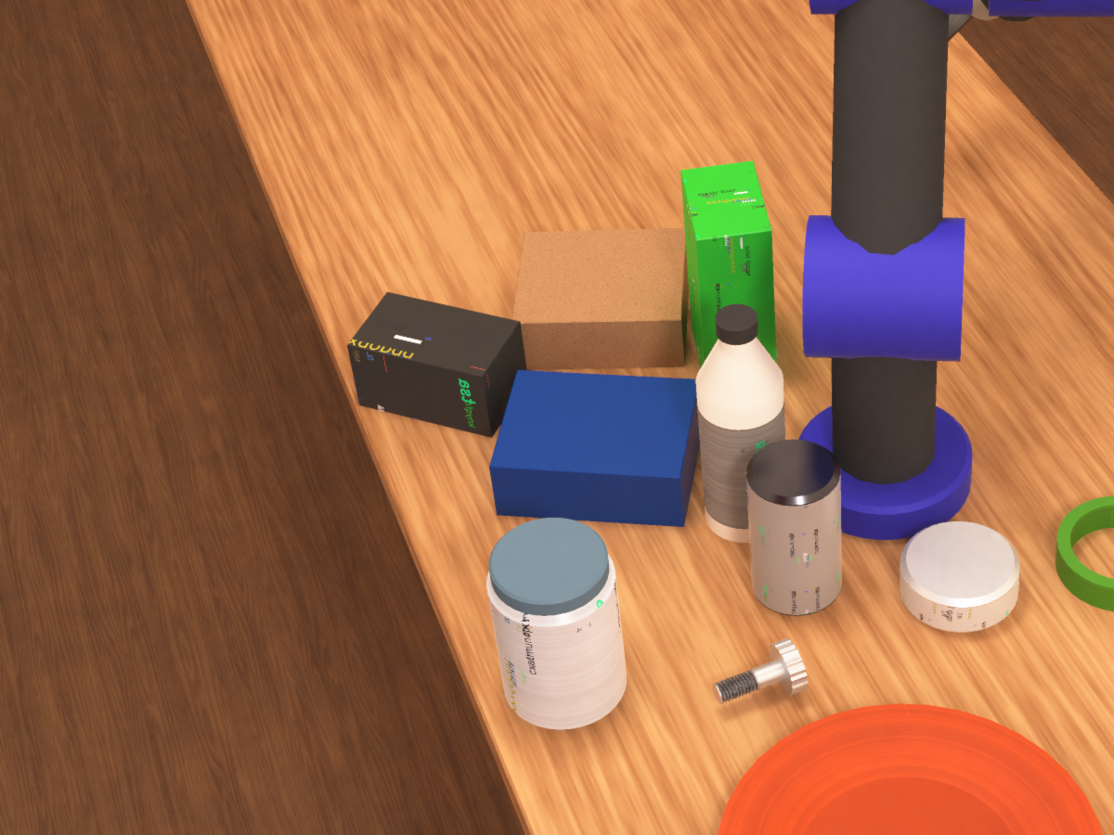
camera-to-pixel (360, 452) minus camera-to-can @ (959, 576)? Use m.
Answer:
1.16m
Please identify which of the box @ (436, 363) and pixel (502, 122) is nearest the camera.
Answer:
The box @ (436, 363)
Looking at this photo, is the bolt @ (767, 674) farther from the camera than pixel (508, 379)? Reply YES or NO.
Answer:
NO
Along the camera's depth axis, how much farther is pixel (71, 756) than the jar @ (557, 623)? Use m.
Answer:
0.95m
Is pixel (476, 335) located more distant from the camera compared to pixel (976, 45)? Reply YES or NO.
Answer:
NO
What distance is pixel (657, 180) from the camera at? Use m.
Answer:
2.04m
How far are the box @ (436, 363) and the jar @ (557, 623) from each other? Use m.
Answer:
0.35m
